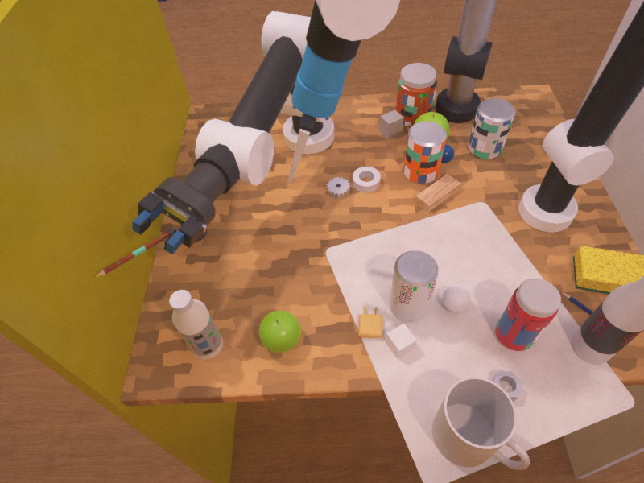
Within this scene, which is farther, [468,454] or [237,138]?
[237,138]

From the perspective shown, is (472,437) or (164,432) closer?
(472,437)

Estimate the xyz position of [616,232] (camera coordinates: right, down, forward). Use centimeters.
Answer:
(55.5, -1.7, 86.2)

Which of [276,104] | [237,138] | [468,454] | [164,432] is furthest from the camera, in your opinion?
[164,432]

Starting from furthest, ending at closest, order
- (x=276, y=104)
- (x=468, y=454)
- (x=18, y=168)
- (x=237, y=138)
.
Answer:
(x=276, y=104)
(x=237, y=138)
(x=468, y=454)
(x=18, y=168)

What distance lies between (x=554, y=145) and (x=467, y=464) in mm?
525

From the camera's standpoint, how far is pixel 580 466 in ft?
4.27

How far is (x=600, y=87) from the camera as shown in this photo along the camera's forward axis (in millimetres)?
664

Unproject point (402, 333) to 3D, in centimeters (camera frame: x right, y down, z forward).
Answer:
(12.8, 14.6, 72.3)

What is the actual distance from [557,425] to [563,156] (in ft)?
1.37

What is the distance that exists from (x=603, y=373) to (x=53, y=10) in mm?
937

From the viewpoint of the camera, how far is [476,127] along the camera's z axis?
3.119 ft

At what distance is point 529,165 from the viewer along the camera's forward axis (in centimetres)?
97.7

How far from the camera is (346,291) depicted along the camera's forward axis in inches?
31.99

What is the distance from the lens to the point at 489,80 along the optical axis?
2.49 metres

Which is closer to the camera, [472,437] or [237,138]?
[472,437]

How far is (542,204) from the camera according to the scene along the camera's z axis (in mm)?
849

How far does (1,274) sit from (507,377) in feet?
2.21

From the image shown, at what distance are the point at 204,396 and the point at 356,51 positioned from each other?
1.794 ft

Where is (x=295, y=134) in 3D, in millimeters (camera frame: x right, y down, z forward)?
(-60, -241, 1023)

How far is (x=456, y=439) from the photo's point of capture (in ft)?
1.86

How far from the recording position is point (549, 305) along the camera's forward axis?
0.64 metres

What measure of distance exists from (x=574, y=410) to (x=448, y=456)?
20.8 cm
